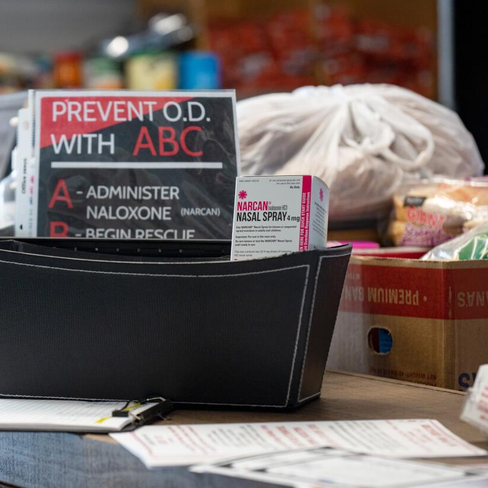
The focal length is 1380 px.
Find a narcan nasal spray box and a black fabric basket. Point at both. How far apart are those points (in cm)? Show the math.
Narcan nasal spray box: pixel (279, 215), depth ≈ 125.4 cm
Black fabric basket: pixel (152, 321), depth ≈ 122.6 cm
Difference in the image plane ≈ 14.9 cm
Depth difference = 125.4 - 122.6 = 2.8 cm
Total distance = sqrt(difference in the image plane^2 + depth difference^2) = sqrt(14.9^2 + 2.8^2) = 15.2 cm
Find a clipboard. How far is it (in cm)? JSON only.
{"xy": [136, 421], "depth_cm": 118.9}
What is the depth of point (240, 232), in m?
1.270
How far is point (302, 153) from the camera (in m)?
1.787
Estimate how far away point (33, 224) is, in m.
1.517
